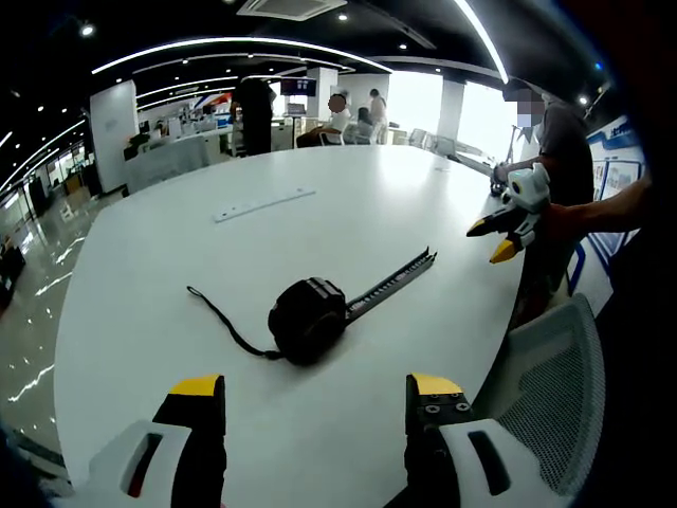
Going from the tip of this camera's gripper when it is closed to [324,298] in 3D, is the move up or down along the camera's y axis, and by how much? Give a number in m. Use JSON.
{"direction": "up", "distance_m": 0.028}

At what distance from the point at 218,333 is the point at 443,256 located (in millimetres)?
422

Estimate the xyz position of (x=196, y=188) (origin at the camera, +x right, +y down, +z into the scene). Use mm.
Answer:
(-468, -283, 672)

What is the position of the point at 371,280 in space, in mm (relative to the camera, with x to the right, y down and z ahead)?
(72, 21, 354)

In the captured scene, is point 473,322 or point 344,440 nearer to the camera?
point 344,440

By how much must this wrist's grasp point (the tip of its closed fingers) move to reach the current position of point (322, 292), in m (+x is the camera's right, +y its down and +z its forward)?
(-0.008, -0.033, 0.111)

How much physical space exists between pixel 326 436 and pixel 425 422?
0.170m

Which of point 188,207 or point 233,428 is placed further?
point 188,207

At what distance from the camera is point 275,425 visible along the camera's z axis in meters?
0.189

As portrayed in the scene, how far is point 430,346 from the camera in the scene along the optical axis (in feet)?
0.865

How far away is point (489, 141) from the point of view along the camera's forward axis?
295.0 centimetres

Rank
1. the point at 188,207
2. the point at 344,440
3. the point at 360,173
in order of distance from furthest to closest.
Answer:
the point at 360,173 > the point at 188,207 > the point at 344,440

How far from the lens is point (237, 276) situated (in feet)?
1.162

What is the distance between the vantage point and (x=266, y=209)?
0.533 meters

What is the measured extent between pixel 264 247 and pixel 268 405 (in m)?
0.288

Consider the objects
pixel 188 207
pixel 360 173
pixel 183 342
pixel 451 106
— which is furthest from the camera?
pixel 451 106

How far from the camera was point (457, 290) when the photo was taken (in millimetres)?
339

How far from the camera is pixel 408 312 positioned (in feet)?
1.005

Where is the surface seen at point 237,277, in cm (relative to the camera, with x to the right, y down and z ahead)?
(-14.8, 1.7, 35.1)

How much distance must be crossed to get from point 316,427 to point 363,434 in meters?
0.050

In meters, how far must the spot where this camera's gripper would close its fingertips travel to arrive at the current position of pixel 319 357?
0.149

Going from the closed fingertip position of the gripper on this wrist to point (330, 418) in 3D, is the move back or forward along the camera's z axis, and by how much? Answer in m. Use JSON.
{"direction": "forward", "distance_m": 0.083}

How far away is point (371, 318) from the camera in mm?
300

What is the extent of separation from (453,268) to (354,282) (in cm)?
20.3

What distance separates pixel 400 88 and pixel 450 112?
1283 millimetres

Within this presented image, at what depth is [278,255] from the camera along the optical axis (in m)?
0.396

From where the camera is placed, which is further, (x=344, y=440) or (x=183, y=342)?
(x=183, y=342)
